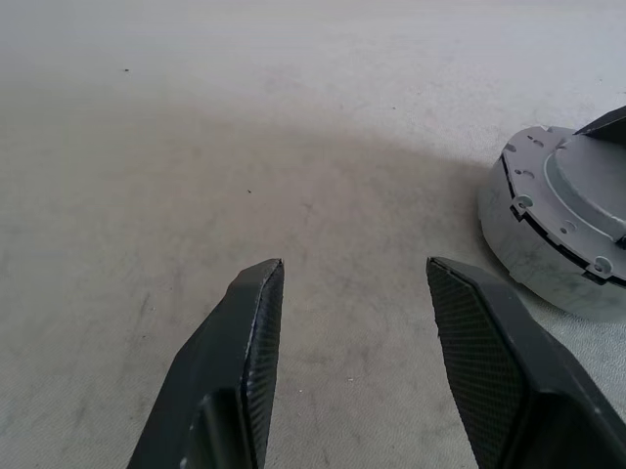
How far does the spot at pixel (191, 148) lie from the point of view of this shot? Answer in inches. The depth is 7.7 inches.
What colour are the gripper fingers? Black or very dark grey
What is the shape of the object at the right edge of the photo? It is round and roughly cylindrical.
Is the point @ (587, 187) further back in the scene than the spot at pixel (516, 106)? nope
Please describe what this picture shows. Two gripper fingers extend over a pale, slightly marked surface, with a grey mechanical-looking object partly visible at the right edge.
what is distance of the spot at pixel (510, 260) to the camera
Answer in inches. Around 6.3 inches.
